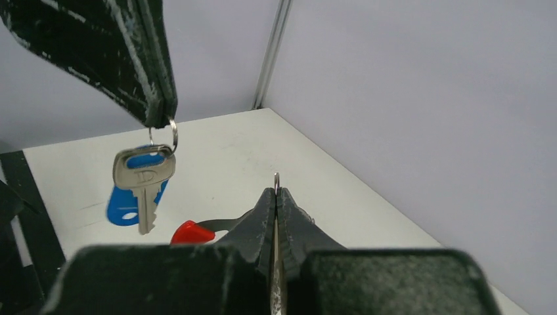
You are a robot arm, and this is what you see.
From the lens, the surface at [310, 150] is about 89.4 cm away.
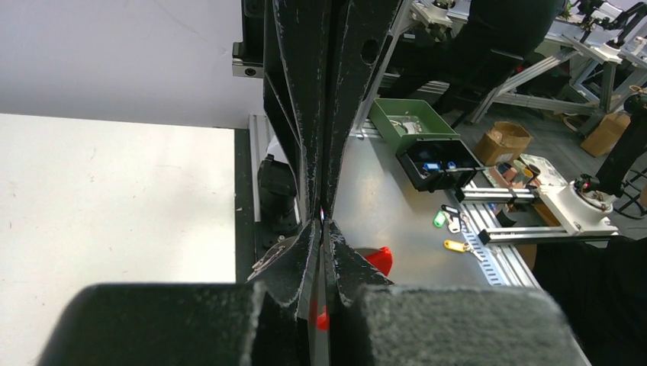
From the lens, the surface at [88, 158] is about 64.4 cm away.
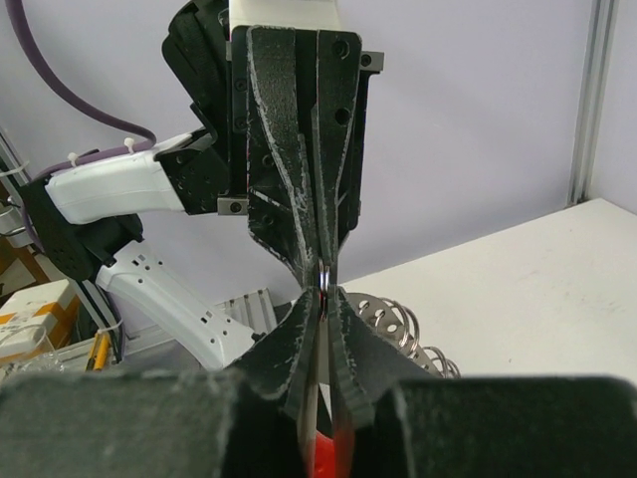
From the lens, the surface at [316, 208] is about 17.8 cm away.
